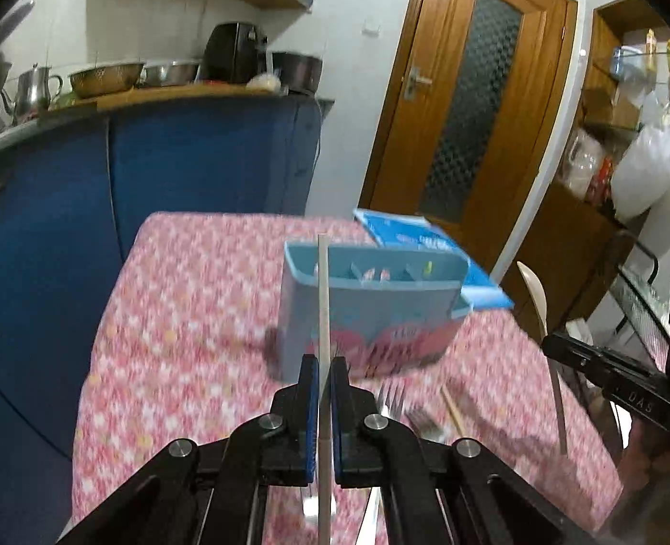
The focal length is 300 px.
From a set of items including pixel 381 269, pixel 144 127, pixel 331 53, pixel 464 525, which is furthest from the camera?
pixel 331 53

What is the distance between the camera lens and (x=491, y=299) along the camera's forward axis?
1.440ft

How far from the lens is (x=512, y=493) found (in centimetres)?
4.5

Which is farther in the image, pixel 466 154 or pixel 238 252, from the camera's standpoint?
pixel 466 154

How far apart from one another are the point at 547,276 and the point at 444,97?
3.108 ft

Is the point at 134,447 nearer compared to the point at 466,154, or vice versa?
the point at 134,447

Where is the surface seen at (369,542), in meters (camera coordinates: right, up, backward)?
(0.026, -0.190, -0.143)

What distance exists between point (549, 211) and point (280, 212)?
1297mm

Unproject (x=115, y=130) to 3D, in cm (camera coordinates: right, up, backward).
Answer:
(-37.8, 25.6, -36.6)

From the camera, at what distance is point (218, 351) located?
263 millimetres

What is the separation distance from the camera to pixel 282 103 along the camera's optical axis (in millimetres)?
933

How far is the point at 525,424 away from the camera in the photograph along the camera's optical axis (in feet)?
0.818

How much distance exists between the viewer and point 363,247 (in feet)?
0.880

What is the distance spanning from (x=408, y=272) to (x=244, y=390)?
7.59 inches

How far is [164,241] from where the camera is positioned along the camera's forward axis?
38.1 cm

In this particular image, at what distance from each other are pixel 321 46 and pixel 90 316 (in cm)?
154.6

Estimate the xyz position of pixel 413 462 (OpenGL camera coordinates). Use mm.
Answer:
(19, -45, -59)

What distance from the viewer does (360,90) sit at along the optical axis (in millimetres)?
1304

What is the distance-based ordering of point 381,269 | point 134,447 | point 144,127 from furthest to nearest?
point 144,127
point 381,269
point 134,447

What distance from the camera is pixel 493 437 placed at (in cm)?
23.4

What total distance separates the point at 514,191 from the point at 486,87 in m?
0.561

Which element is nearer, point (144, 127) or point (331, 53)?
point (144, 127)

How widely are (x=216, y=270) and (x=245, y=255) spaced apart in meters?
0.054
